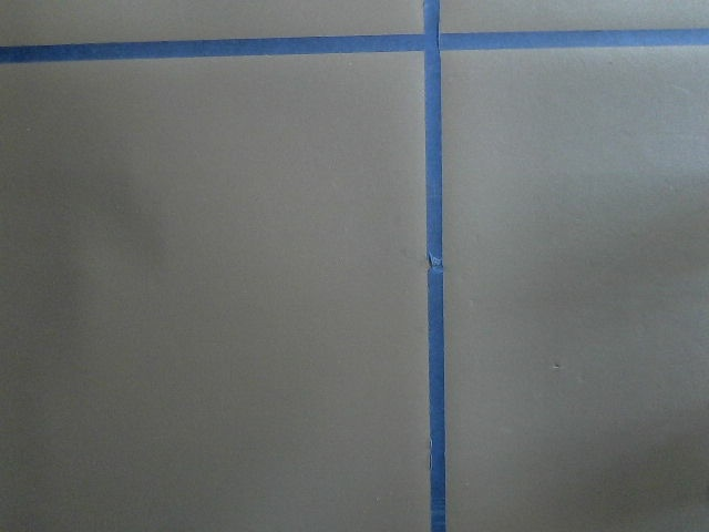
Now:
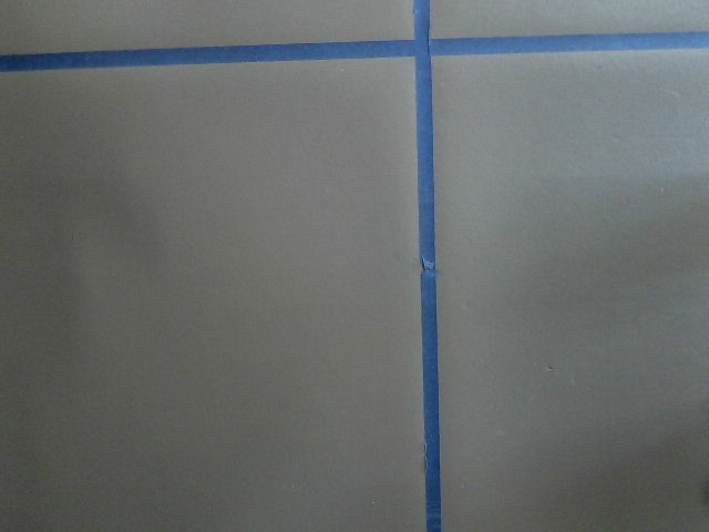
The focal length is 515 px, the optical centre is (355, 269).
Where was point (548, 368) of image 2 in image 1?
[555, 366]
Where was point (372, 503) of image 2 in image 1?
[377, 500]
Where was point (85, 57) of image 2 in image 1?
[93, 48]
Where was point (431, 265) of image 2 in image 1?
[438, 261]
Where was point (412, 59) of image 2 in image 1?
[421, 53]
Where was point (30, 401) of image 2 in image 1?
[34, 395]
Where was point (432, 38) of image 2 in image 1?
[442, 32]
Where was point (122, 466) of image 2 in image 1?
[126, 460]
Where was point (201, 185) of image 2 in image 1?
[207, 179]
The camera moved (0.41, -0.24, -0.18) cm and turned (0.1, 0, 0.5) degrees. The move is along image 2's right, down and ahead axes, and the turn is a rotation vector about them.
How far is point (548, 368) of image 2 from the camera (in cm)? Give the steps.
Same point in image 1: (555, 366)
Lens distortion: small
Without the rotation = (555, 366) rotated by (-0.1, 0, -0.5) degrees = (556, 365)
Shift in x = 556 - 548 = 8 px, too small to triangulate
Estimated depth ≈ 33.3 cm
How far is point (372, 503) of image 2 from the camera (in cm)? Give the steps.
Same point in image 1: (377, 500)
Lens distortion: small
Without the rotation = (377, 500) rotated by (-0.1, 0, -0.5) degrees = (379, 501)
Shift in x = 379 - 372 = 7 px, too small to triangulate
Estimated depth ≈ 33.9 cm
